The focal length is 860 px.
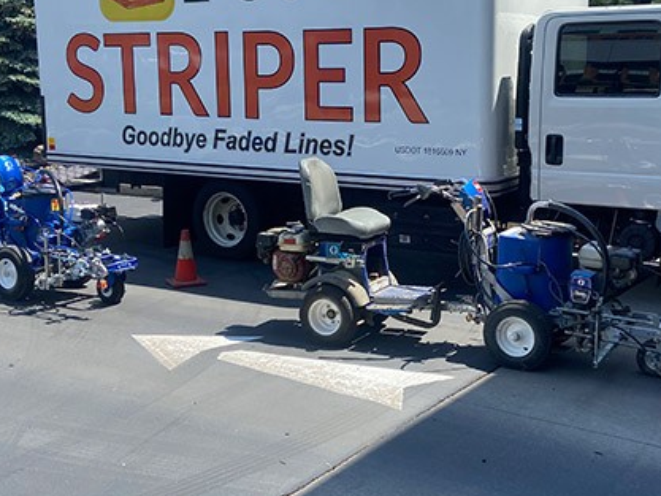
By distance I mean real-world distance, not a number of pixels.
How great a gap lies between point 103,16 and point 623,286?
6714 mm

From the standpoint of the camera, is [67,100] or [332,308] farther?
[67,100]

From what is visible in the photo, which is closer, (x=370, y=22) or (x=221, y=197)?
(x=370, y=22)

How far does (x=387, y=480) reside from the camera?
14.5ft

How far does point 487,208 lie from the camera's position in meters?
6.89

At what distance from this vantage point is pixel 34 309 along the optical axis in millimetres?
7911

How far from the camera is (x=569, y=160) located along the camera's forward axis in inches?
304

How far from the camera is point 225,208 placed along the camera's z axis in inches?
395

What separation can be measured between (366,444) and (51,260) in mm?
4318

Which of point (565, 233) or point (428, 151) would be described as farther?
point (428, 151)

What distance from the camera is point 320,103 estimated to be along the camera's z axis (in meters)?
8.64

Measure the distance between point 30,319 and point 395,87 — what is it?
3.91 meters

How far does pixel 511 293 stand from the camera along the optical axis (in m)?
6.30

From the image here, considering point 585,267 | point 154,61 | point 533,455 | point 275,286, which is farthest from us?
point 154,61

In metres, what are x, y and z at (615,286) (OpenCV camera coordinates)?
(2.12, 0.28, 6.29)

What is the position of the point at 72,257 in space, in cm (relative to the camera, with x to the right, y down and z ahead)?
(-235, 8, 796)

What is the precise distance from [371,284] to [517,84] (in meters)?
2.52

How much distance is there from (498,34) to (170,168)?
163 inches

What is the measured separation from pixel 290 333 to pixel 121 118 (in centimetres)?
426

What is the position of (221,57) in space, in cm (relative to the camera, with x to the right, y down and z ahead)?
(-118, -206, 923)

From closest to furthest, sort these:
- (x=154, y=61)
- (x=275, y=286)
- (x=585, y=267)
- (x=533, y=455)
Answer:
(x=533, y=455) < (x=585, y=267) < (x=275, y=286) < (x=154, y=61)

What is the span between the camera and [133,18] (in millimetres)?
9758

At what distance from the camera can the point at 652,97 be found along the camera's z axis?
731 centimetres
